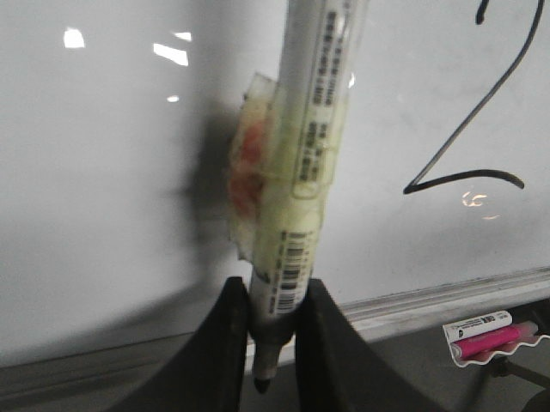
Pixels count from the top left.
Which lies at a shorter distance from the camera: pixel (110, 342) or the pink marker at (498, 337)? Pixel (110, 342) is nearer the lens.
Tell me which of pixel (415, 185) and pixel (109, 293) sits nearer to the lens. Pixel (109, 293) is closer.
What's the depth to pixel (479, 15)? Maybe 14.4 centimeters.
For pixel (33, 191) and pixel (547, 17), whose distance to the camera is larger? The farther one is pixel (547, 17).
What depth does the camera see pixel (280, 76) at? Close to 8.6 centimeters.
